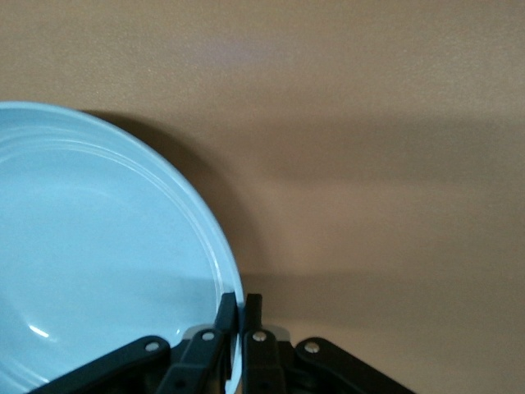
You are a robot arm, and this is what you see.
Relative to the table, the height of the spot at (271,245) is 0 centimetres.
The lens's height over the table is 15 centimetres.
